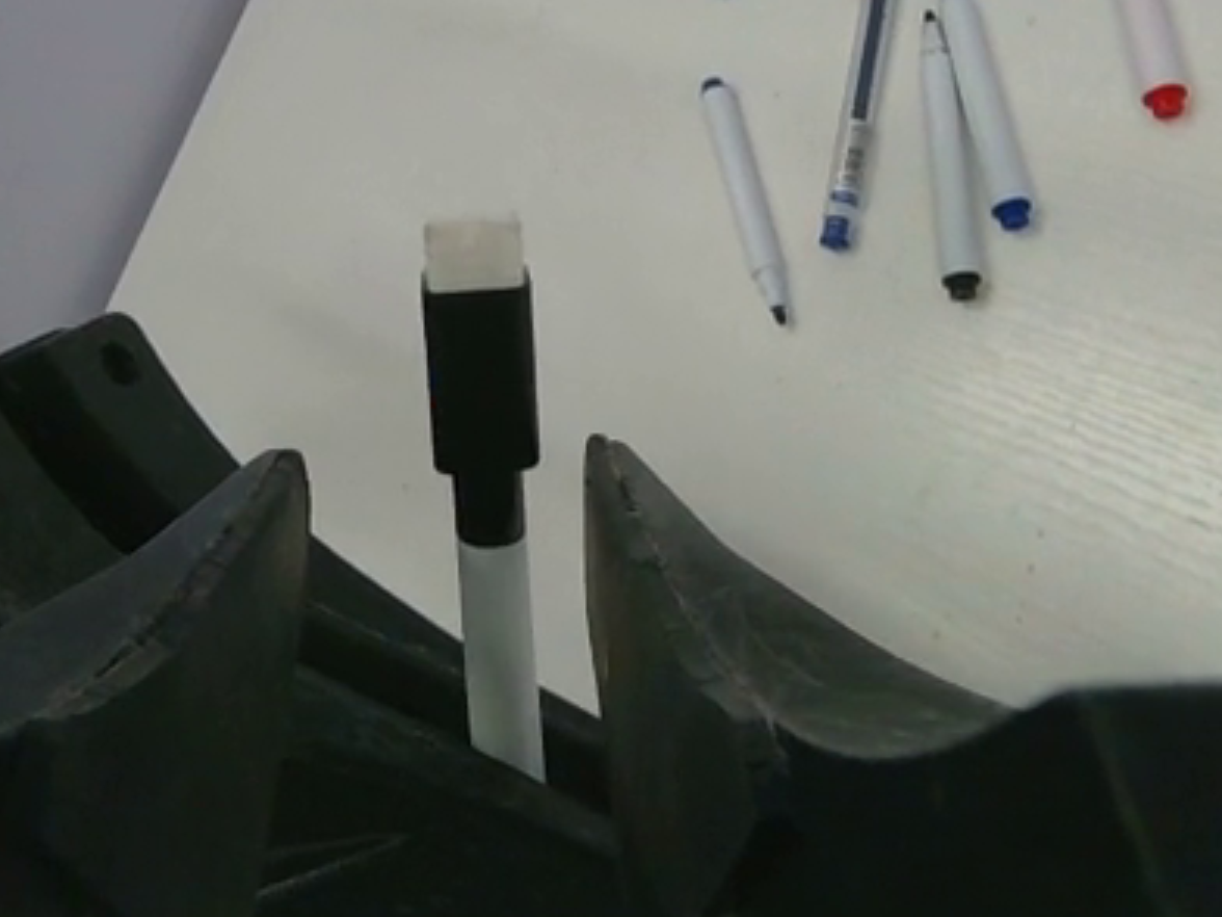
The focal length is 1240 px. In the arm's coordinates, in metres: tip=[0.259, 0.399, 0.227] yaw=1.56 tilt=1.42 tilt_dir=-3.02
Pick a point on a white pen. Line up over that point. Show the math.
White pen: pixel (718, 104)
Spot straight below the gripper: (442, 476)
Gap right in the picture ≈ -0.054 m, ignoring height (the point only appears right of the landing spot because of the viewpoint)
Gap up in the picture ≈ 0.188 m
Picture right, in the arm's axes = (cos(yaw), sin(yaw)) = (cos(1.56), sin(1.56)) = (0.011, 1.000)
Picture up, in the arm's axes = (-sin(yaw), cos(yaw)) = (-1.000, 0.011)
Move = gap right × picture right + gap up × picture up = -0.054 × (0.011, 1.000) + 0.188 × (-1.000, 0.011) = (-0.189, -0.052) m
Goal = tip + move = (0.259, 0.399) + (-0.189, -0.052) = (0.070, 0.347) m
Length of the move = √((-0.189)² + (-0.052)²) = 0.196 m
Lined up to begin with (within 0.02 m)? 0.196 ≥ 0.02, so no
